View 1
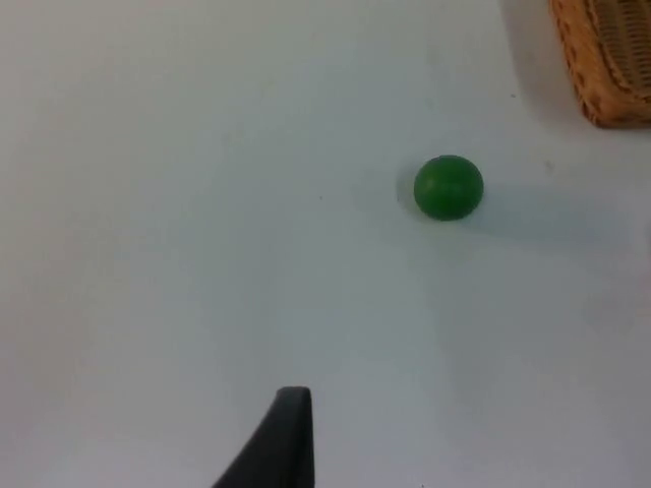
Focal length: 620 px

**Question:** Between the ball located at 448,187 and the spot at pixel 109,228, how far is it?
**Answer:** 0.214 m

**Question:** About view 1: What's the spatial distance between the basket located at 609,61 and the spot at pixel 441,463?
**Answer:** 0.286 m

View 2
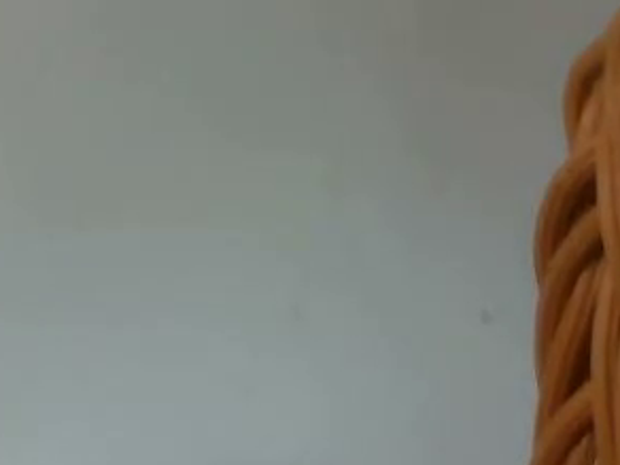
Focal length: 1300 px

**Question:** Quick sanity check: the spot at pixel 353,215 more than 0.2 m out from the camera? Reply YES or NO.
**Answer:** YES

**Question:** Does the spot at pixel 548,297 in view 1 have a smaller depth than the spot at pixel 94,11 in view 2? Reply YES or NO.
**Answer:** NO

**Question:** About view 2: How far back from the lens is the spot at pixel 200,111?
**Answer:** 0.349 m

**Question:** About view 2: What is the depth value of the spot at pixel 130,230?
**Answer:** 0.341 m

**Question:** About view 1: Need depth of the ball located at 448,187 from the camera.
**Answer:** 0.392 m

